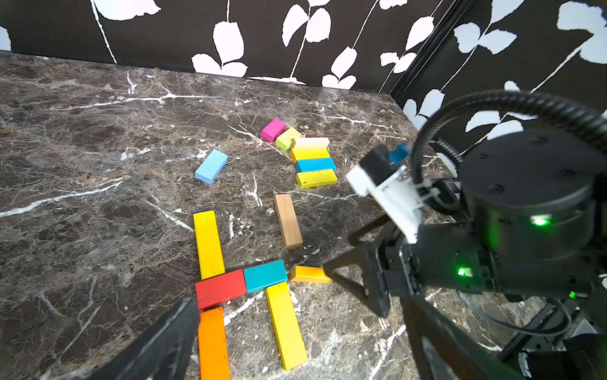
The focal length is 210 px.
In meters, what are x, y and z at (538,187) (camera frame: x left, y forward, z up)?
(-0.126, 0.111, -0.002)

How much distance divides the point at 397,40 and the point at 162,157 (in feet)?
2.52

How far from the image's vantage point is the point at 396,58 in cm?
75.7

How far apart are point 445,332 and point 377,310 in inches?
6.07

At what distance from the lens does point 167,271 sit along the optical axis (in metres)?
0.28

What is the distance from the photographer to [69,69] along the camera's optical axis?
0.40m

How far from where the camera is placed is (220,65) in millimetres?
563

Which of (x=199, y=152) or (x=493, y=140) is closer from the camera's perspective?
(x=493, y=140)

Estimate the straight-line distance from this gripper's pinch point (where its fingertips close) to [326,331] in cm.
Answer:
25.8

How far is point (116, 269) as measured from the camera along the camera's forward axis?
0.861 feet

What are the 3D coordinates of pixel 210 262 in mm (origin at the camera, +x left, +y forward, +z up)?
(118, 288, -99)

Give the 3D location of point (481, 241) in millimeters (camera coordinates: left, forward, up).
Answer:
(-149, 172, -43)

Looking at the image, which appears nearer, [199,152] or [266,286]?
[266,286]

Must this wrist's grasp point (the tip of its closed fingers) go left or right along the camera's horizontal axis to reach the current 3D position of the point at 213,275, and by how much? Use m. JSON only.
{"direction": "left", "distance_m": 0.112}

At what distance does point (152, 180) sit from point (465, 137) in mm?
864

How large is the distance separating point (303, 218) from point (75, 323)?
310mm

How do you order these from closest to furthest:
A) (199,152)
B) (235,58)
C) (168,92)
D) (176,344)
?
1. (176,344)
2. (199,152)
3. (168,92)
4. (235,58)

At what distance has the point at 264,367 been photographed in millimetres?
259

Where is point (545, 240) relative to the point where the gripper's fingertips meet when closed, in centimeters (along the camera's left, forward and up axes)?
(-13.7, 2.2, 2.2)

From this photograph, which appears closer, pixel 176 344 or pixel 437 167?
pixel 176 344

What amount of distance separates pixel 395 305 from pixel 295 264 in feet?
0.61

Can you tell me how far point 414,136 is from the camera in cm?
71.4

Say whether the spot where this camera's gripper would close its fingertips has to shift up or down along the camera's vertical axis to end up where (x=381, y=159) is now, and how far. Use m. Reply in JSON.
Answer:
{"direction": "up", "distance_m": 0.074}

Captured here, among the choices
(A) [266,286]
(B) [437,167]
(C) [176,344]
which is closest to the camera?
(C) [176,344]

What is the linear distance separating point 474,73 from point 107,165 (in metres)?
0.94

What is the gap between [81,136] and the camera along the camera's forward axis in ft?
1.10

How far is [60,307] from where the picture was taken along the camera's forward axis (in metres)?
0.23
